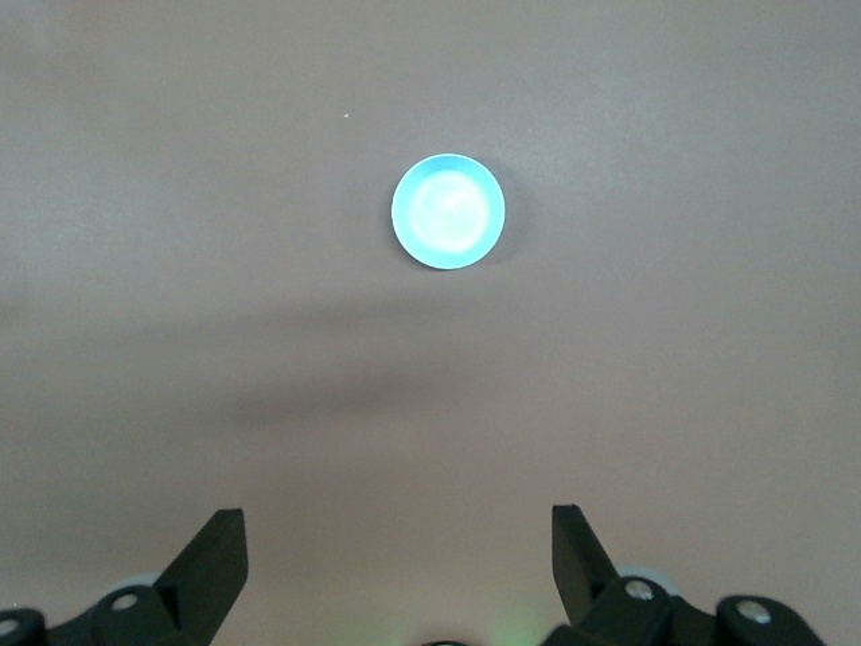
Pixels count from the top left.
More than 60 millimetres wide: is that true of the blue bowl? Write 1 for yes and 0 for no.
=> 1
